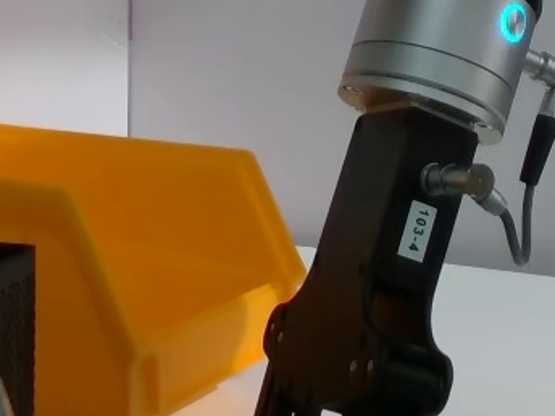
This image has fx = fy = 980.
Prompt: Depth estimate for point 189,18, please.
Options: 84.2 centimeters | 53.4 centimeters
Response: 84.2 centimeters

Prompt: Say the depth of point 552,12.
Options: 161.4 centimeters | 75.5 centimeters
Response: 75.5 centimeters

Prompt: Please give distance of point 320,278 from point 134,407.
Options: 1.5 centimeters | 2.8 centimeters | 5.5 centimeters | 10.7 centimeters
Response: 10.7 centimeters

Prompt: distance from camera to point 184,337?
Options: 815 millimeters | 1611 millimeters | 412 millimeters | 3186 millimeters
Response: 412 millimeters

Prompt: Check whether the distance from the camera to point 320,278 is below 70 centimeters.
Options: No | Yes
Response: Yes

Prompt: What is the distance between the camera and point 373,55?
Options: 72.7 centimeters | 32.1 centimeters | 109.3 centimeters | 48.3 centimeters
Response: 32.1 centimeters

